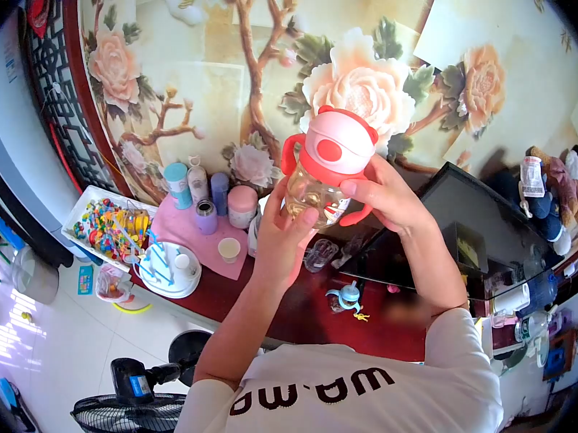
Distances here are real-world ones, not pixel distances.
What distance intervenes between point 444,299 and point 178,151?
84.5 centimetres

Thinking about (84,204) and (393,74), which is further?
(84,204)

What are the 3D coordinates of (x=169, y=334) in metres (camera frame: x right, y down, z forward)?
(-0.685, 0.688, 1.013)

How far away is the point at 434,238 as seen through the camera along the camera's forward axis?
23.1 centimetres

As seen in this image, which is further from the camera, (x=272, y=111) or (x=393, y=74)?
(x=272, y=111)

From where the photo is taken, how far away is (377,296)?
789mm

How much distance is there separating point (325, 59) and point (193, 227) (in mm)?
710

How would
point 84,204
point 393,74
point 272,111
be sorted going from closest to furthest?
point 393,74, point 272,111, point 84,204

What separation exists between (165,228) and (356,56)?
82.3 centimetres

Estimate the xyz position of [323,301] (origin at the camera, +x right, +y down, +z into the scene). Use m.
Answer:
(0.123, 0.303, 0.747)

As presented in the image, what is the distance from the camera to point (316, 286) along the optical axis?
787 mm

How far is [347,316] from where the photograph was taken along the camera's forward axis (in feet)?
2.378

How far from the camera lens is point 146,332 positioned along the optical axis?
38.77 inches

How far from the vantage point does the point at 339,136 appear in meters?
0.173

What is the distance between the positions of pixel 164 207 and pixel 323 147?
79.5cm

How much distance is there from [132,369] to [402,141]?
924mm

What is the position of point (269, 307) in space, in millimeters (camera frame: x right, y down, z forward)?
(-25, 119, 272)

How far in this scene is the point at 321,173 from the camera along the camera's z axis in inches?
8.05

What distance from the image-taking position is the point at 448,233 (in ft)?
2.956

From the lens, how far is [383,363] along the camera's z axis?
222 millimetres

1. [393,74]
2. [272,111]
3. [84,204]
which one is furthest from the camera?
[84,204]

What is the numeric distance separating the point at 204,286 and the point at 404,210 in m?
0.700
